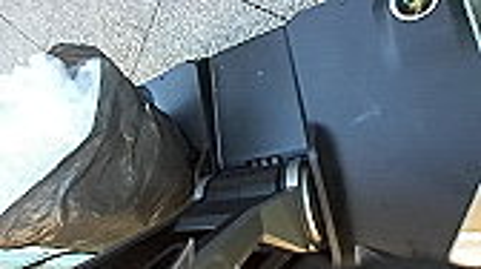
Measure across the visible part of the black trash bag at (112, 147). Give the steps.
Physical size ≈ 22.9 cm
Endpoints: (82, 250), (131, 86)
Size in pixels = sqrt((131 - 82)^2 + (250 - 86)^2) = 171 px
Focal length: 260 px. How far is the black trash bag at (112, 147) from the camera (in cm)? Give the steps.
Depth = focal length * physical size / size in pixels = 260 * 22.9 / 171 = 34.8 cm
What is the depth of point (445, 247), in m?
0.33
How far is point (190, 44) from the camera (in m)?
0.83
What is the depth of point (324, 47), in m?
0.40
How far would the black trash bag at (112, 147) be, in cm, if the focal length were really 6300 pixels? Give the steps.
Depth = focal length * physical size / size in pixels = 6300 * 22.9 / 171 = 843.7 cm
